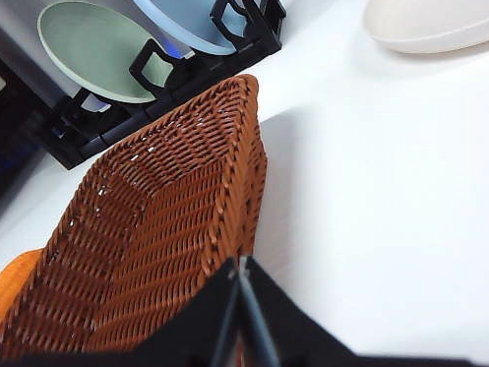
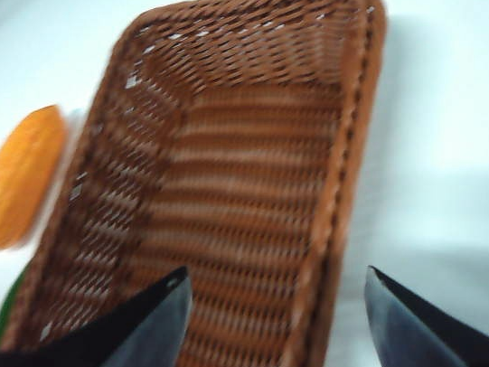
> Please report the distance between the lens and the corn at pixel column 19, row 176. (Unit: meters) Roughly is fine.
0.33 meters.
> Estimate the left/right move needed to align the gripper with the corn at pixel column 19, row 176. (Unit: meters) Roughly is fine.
Close to 0.21 meters left.
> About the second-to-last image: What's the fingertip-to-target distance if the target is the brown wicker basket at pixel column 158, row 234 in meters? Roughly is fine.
That's about 0.26 meters.
